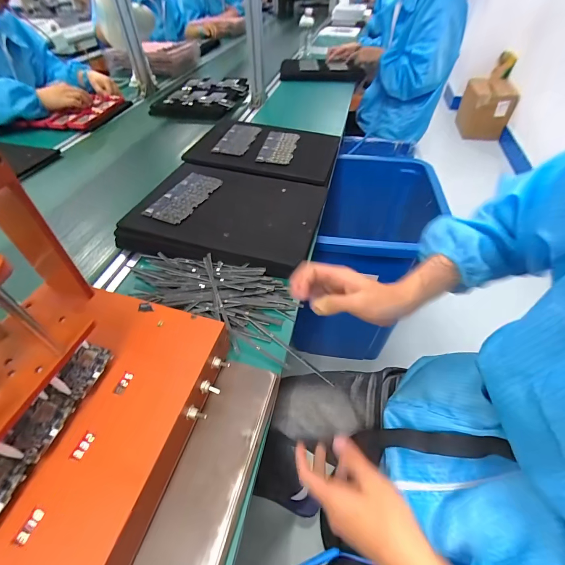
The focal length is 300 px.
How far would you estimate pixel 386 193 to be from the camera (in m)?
0.99

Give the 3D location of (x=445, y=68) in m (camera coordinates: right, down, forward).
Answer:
(0.681, -0.896, 1.257)

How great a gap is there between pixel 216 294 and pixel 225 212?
0.18 metres

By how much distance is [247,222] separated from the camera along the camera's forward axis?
0.55m

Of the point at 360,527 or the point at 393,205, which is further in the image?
the point at 393,205

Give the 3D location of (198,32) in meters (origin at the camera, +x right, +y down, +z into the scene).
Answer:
(-0.371, -1.105, 1.328)

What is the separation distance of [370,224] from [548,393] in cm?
88.4

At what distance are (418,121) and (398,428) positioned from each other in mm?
1330

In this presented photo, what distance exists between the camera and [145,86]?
0.97m

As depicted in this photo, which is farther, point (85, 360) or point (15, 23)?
point (15, 23)

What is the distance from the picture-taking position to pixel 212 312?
43.6cm

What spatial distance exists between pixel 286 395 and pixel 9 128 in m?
1.05

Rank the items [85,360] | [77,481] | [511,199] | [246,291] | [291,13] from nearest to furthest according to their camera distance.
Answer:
[77,481] < [85,360] < [511,199] < [246,291] < [291,13]

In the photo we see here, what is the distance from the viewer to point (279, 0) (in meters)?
1.57

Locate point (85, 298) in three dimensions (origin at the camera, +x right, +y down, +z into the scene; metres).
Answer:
(-0.242, 0.020, 0.369)

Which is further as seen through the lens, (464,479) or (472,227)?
(472,227)

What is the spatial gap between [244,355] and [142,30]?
1123 mm

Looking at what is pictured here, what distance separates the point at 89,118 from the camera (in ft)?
2.79

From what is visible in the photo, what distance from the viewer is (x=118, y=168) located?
2.724 ft

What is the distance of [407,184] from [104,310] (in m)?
0.92

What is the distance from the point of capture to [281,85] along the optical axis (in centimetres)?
108.5

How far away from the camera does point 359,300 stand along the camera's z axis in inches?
13.27

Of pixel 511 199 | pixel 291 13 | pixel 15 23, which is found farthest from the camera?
pixel 291 13
